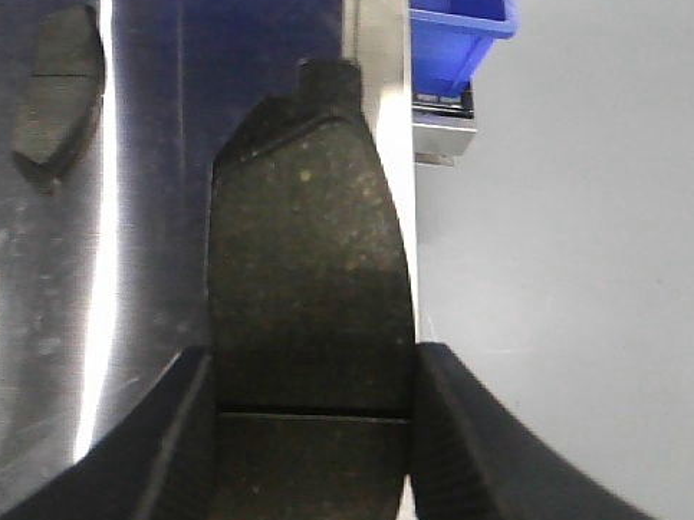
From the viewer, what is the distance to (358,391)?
4.75 inches

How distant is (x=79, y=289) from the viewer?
12.49 inches

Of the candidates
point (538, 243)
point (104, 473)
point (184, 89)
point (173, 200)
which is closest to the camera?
point (104, 473)

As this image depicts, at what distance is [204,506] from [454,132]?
996 mm

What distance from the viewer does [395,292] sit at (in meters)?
0.118

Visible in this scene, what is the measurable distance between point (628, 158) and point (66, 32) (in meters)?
1.123

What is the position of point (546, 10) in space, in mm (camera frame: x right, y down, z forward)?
(392, -490, 1394)

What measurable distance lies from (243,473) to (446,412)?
41 mm

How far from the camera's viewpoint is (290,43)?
0.378 metres

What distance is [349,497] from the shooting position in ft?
0.407

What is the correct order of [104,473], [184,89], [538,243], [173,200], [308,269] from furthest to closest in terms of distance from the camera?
[538,243] → [184,89] → [173,200] → [308,269] → [104,473]

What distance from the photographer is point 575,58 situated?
1.357m

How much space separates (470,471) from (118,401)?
0.241 metres

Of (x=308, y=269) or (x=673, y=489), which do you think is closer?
(x=308, y=269)

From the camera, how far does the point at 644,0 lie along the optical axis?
1.405m

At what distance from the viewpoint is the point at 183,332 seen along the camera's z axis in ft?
1.016

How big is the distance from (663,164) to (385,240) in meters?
1.292

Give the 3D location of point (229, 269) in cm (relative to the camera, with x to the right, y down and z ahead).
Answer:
(-1.9, 0.2, 11.6)

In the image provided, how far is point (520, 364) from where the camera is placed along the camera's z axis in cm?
114.6

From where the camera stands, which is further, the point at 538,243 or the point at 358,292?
the point at 538,243

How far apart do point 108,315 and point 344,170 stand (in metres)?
0.225

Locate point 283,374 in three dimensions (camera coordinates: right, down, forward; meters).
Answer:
(-0.010, 0.019, 0.120)

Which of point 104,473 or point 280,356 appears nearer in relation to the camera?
point 104,473
